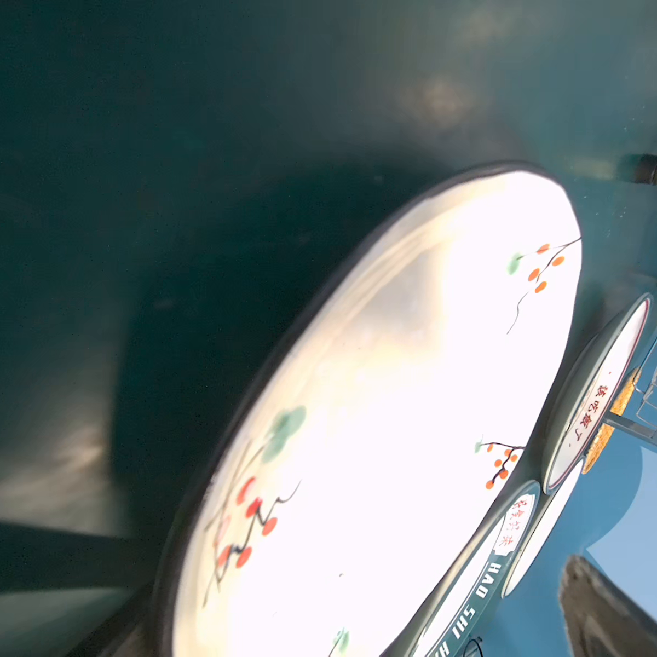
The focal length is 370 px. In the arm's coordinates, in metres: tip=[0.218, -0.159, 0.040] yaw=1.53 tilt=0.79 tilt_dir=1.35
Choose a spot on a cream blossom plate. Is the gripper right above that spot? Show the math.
Cream blossom plate: pixel (355, 480)
Going straight down, the gripper lands at: (309, 512)
Offset right in the picture ≈ 0.020 m
Offset up in the picture ≈ -0.006 m (measured in the arm's xy plane; from this camera angle, the point appears above the landing spot)
Picture right, in the arm's axes = (cos(yaw), sin(yaw)) = (cos(1.53), sin(1.53)) = (0.041, 0.999)
Picture up, in the arm's axes = (-sin(yaw), cos(yaw)) = (-0.999, 0.041)
Move = offset right × picture right + offset up × picture up = 0.020 × (0.041, 0.999) + (-0.006) × (-0.999, 0.041) = (0.007, 0.020) m
Goal = tip + move = (0.218, -0.159) + (0.007, 0.020) = (0.225, -0.139) m
Distance to move = √(0.007² + 0.020²) = 0.021 m
Lined up (within 0.02 m)? 0.021 ≥ 0.02, so no
